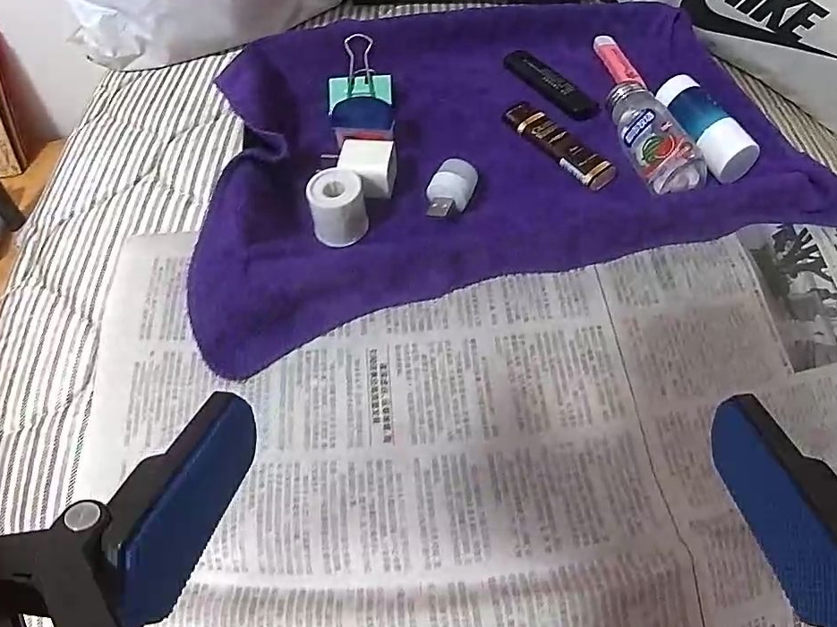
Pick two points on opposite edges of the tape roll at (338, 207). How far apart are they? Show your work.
Actual size ≈ 2.9 cm
Edges: (310, 213), (364, 201)
Size in the image = √((364 − 310)² + (213 − 201)²) = 55 px
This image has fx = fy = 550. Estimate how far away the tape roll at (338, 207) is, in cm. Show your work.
Depth = focal length × actual size ÷ size in the image = 550 × 2.9 ÷ 55 = 29.0 cm
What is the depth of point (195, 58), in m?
0.40
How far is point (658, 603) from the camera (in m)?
0.18
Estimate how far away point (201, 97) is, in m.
0.37
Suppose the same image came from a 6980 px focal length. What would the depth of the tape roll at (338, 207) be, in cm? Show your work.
Depth = focal length × actual size ÷ size in the image = 6980 × 2.9 ÷ 55 = 368.0 cm
